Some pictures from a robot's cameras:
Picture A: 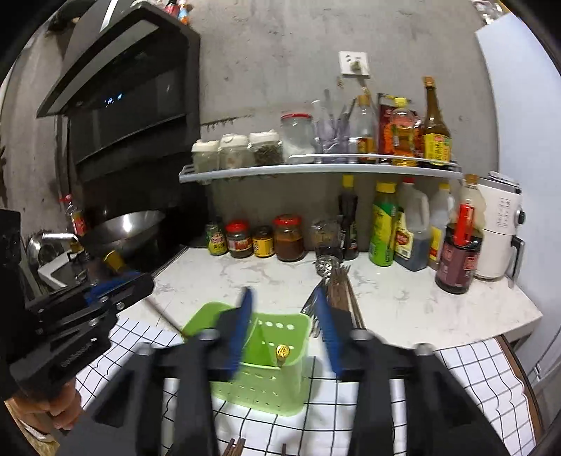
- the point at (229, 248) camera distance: 69.3 centimeters.
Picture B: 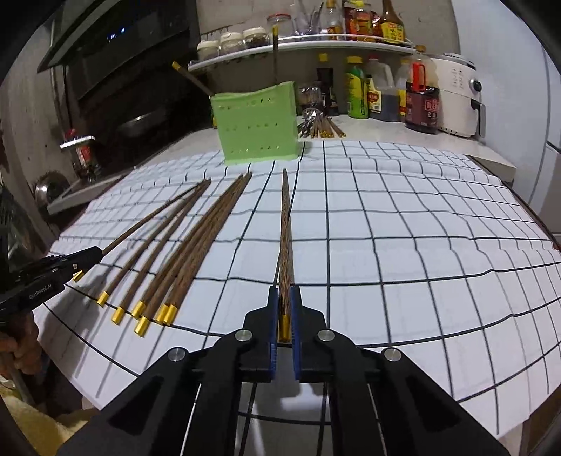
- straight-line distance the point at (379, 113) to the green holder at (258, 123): 53.0 centimeters.
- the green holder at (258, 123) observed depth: 31.7 centimeters.
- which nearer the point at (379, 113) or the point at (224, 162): The point at (224, 162).
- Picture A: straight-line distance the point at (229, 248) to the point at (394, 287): 51.0 centimeters.
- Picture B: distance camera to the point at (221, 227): 22.0 centimeters.
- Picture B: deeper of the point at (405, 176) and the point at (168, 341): The point at (405, 176).
